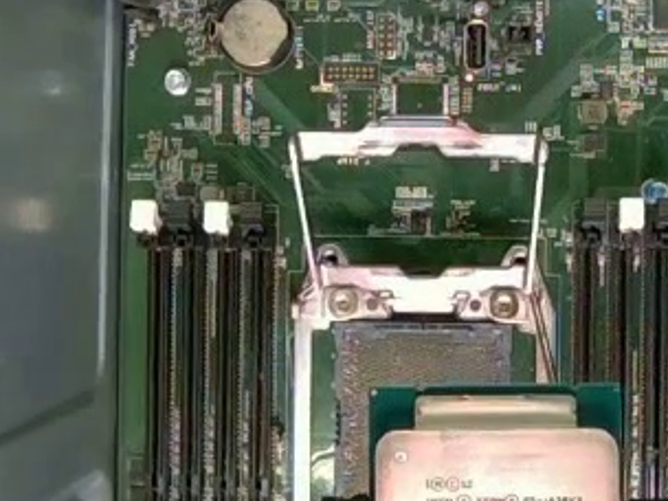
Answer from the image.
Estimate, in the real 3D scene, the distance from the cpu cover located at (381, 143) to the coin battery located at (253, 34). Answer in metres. 0.049 meters
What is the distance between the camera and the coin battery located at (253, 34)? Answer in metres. 0.255 meters
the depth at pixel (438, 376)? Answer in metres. 0.253 meters
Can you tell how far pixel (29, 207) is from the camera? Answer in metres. 0.221 meters
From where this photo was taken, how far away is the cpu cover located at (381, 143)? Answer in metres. 0.254 meters
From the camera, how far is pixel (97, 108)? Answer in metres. 0.257 meters
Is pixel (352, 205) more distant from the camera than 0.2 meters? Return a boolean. true
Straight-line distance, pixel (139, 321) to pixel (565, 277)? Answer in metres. 0.126 meters
